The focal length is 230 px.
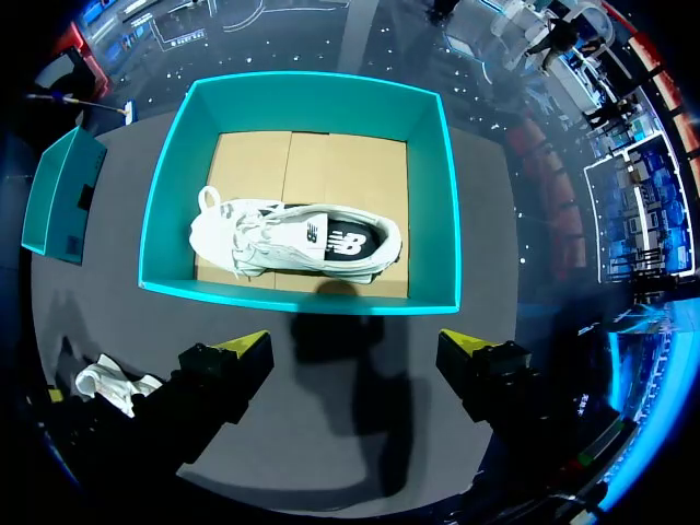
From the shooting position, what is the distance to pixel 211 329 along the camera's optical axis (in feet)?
1.02

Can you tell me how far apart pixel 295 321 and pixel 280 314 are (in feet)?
0.08

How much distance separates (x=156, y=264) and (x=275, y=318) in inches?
7.61

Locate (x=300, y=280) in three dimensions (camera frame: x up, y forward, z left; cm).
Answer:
(-4.1, 33.8, 7.7)

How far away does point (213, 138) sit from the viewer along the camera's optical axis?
0.32 metres

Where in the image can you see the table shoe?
[109,381]

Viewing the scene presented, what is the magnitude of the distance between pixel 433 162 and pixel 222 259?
1.012 feet

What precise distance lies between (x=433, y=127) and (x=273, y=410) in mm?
511

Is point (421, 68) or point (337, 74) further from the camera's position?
point (421, 68)

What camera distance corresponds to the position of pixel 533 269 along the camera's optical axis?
0.43m

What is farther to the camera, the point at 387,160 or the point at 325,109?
the point at 387,160

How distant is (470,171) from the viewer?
1.397 ft

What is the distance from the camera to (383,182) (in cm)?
37.8

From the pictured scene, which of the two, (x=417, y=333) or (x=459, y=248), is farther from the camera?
(x=417, y=333)

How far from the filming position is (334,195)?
1.190 feet

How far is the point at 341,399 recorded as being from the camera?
0.33 meters

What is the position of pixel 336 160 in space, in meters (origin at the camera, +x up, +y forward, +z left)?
(0.156, 0.369, 0.027)

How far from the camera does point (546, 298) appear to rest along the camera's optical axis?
0.43 m
